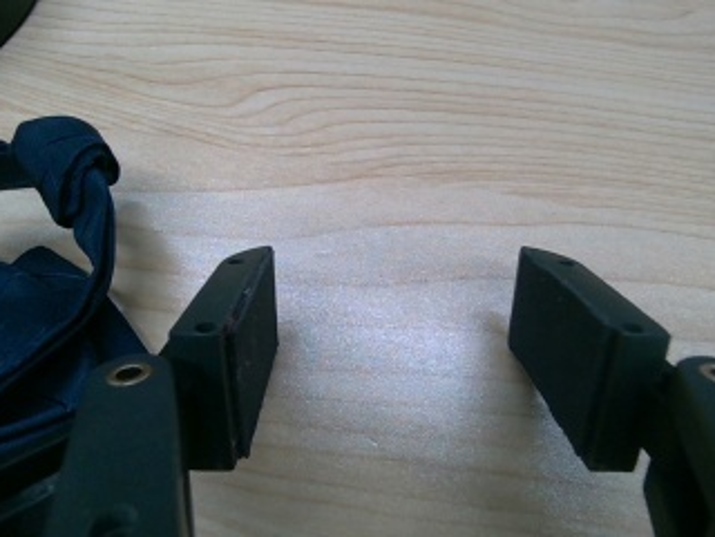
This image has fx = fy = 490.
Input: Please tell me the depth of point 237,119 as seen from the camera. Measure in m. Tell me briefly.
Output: 0.142 meters, roughly.
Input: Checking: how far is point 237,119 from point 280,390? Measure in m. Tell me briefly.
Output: 0.081 meters
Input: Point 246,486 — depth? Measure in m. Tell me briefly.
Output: Estimated at 0.095 meters.
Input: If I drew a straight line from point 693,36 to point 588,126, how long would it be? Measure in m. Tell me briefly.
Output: Straight line: 0.063 meters.
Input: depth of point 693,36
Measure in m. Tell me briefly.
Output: Somewhere near 0.164 meters.
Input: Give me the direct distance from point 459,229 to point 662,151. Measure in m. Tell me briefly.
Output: The distance is about 0.068 meters.
